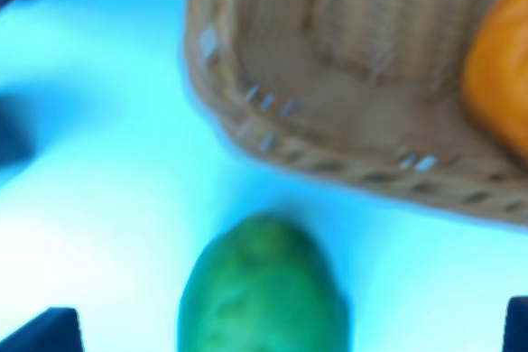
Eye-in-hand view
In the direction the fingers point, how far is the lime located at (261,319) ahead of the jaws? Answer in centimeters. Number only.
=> 5.3
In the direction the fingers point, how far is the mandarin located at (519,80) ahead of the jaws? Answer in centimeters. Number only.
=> 7.0
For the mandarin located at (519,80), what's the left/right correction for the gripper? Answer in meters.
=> right by 0.074
